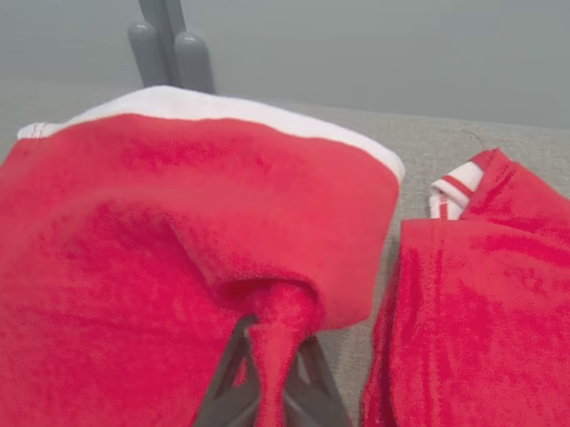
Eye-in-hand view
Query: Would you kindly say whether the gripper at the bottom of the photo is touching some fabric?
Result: Yes, the gripper at the bottom is pinching a fold of fabric.
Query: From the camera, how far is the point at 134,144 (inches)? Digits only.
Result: 5.8
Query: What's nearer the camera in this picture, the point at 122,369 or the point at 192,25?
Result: point at 122,369
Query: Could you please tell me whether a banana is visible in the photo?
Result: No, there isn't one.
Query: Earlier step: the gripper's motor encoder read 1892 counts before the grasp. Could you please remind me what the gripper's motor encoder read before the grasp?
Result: 1892 counts
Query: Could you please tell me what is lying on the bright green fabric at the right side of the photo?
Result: The fabric at the right side is red rather than green, and nothing separate is plainly lying on it.
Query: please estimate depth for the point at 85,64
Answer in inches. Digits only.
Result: 25.6
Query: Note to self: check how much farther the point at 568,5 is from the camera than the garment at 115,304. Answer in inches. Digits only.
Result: 13.4
